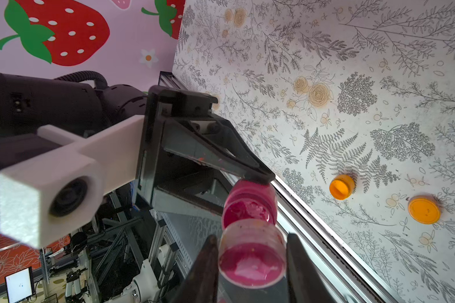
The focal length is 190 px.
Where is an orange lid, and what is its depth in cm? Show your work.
Position in the image: (424, 210)
Edge pixels: (424, 196), (424, 223)
Apparent size = 223 - 196 = 27 px
Physical size ≈ 3.5 cm
Distance = focal length * physical size / apparent size = 190 * 3.5 / 27 = 24.6 cm
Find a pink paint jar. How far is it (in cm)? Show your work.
Position in the image: (251, 202)
Edge pixels: (224, 205), (276, 200)
Apparent size = sqrt((276 - 224)^2 + (205 - 200)^2) = 52 px
Physical size ≈ 3.0 cm
Distance = focal length * physical size / apparent size = 190 * 3.0 / 52 = 11.0 cm
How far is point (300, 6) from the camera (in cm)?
35.7
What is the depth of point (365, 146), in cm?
31.0
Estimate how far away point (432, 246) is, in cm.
26.9
